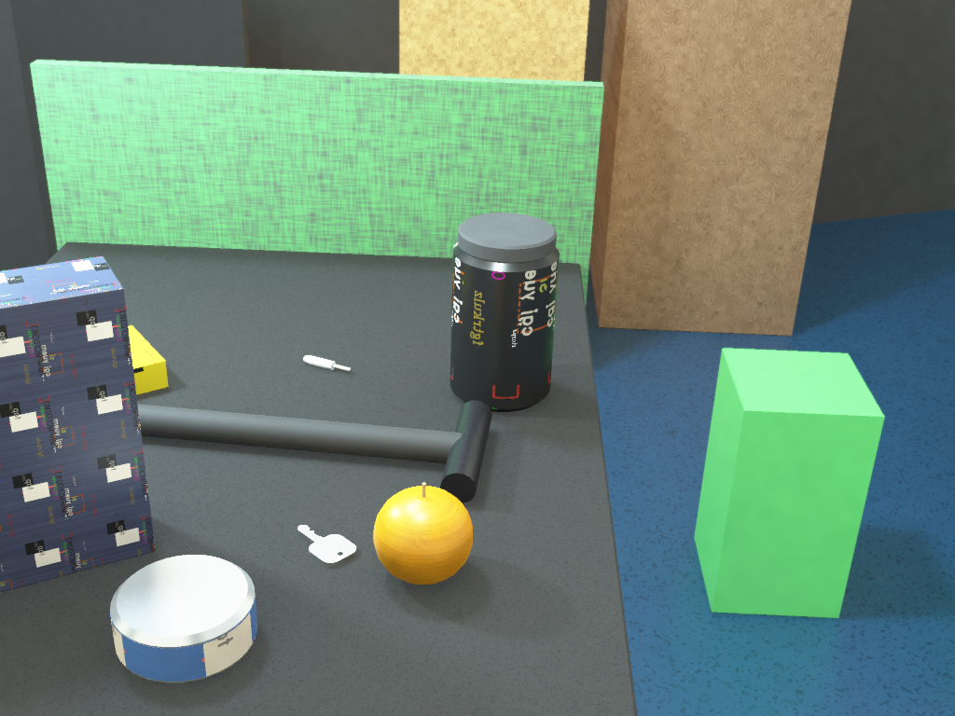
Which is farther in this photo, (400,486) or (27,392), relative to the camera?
(400,486)

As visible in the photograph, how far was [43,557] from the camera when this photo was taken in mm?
728

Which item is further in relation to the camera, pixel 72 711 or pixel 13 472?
pixel 13 472

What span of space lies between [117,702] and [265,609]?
110 millimetres

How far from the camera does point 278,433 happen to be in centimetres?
87.4

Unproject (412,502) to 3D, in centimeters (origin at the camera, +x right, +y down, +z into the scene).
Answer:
(-4.2, 9.4, 72.4)

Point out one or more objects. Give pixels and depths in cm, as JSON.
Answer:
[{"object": "jar", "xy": [504, 310], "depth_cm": 90.4}, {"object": "hammer", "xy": [338, 438], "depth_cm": 87.0}]

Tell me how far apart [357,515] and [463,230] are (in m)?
0.25

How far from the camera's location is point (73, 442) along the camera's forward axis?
2.309 feet

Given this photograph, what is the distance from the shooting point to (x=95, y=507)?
2.397ft

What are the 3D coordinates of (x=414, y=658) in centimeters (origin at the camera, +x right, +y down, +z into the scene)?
(-3.8, 18.3, 68.2)

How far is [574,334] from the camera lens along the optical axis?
109.4 centimetres

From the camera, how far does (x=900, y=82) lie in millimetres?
3879

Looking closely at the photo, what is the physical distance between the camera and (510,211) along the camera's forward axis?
123.2 cm

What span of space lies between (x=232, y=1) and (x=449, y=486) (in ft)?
6.57

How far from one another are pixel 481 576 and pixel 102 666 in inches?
9.66

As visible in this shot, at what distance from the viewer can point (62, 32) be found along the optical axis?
257.6cm

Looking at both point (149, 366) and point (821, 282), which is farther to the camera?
point (821, 282)
